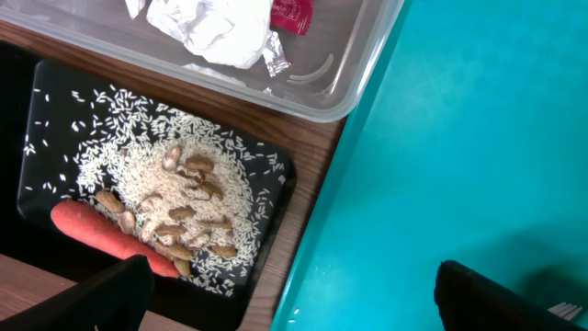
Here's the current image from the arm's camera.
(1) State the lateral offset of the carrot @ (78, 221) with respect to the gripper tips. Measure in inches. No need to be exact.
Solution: Looks like 8 inches left.
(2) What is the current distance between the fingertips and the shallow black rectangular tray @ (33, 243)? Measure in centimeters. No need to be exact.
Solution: Roughly 34 centimeters.
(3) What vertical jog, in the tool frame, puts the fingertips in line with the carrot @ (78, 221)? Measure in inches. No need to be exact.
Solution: Go 4 inches down.
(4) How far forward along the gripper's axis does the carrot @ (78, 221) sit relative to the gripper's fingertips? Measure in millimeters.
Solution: 156 millimeters more.
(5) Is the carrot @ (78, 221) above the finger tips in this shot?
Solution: Yes.
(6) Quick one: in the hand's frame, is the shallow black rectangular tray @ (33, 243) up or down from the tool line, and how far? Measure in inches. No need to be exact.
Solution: It's 5 inches down.
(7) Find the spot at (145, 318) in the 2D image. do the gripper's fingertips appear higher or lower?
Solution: In the 2D image, the gripper's fingertips appear higher than the spot at (145, 318).
